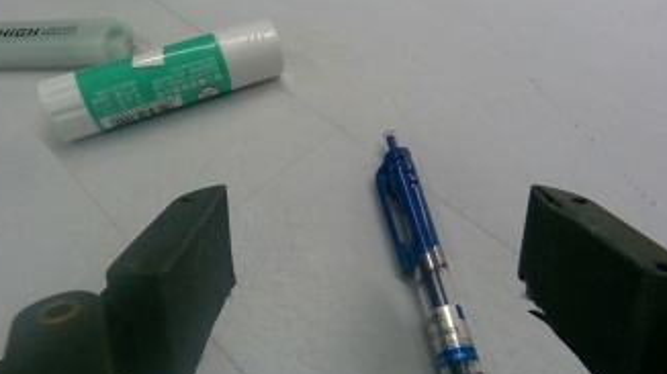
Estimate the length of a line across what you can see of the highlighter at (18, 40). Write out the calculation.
Actual size ≈ 2.1 cm
Opposite edges: (18, 23), (18, 66)
Size in pixels = 66 − 23 = 43 px
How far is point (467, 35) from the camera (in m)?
0.229
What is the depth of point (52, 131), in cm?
18.7
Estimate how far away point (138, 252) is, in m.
0.070
